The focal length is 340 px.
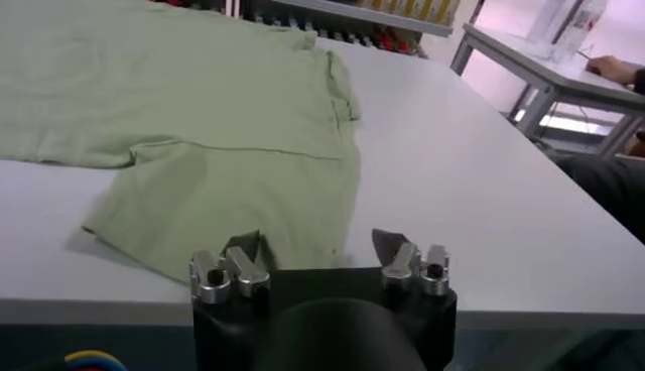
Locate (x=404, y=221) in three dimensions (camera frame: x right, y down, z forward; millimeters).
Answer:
(65, 26, 276)

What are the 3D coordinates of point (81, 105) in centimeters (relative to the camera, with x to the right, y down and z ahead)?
(-20.3, -7.0, 27.4)

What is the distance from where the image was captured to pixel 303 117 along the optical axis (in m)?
0.358

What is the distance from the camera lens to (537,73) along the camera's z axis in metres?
0.938

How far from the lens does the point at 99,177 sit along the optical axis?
8.87 inches

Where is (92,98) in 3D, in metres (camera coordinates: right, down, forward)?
(-0.202, -0.079, 0.285)

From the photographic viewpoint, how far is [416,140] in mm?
392

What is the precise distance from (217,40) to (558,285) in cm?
47.7

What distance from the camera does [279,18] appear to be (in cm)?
141.9

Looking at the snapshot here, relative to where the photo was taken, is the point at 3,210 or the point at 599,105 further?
the point at 599,105

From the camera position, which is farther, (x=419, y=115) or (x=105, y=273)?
(x=419, y=115)

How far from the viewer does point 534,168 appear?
1.386 feet

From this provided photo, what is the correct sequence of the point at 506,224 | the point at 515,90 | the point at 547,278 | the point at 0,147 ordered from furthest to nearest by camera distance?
the point at 515,90 > the point at 506,224 > the point at 547,278 > the point at 0,147

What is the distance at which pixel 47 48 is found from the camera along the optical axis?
0.322 metres

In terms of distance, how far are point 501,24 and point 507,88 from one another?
1.634 ft

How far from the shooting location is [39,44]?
32.4 cm

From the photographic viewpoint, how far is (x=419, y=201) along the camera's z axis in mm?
304

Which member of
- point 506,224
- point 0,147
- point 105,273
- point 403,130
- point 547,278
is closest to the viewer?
point 105,273

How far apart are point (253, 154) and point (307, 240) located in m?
0.098

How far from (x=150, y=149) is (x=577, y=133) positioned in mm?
3094

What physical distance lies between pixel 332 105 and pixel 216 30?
0.228 metres

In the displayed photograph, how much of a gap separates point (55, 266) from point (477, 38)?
1.406m

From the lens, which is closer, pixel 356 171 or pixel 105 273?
pixel 105 273
